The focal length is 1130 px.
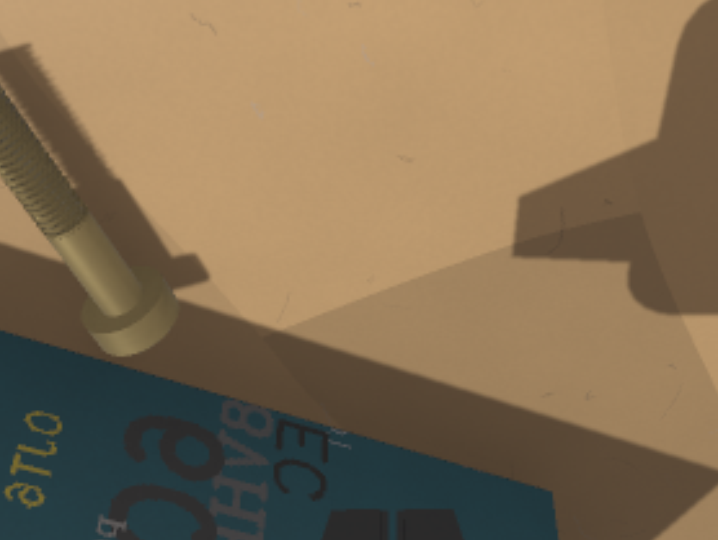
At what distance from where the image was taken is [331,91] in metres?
0.128

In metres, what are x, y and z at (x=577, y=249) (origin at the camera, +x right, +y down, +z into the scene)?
(0.028, -0.003, 0.144)

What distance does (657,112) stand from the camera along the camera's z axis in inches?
5.09

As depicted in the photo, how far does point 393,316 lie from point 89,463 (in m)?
0.044

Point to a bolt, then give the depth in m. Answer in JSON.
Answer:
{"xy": [34, 179], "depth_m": 0.127}

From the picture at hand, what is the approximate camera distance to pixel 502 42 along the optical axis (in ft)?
0.404

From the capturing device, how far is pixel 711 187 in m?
0.137

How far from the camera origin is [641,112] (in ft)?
0.425

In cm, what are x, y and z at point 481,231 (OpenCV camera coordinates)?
(1.5, -0.5, 14.2)

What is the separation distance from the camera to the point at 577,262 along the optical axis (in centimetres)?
14.6

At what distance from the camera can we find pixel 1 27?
0.403 feet

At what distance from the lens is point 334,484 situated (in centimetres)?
16.2
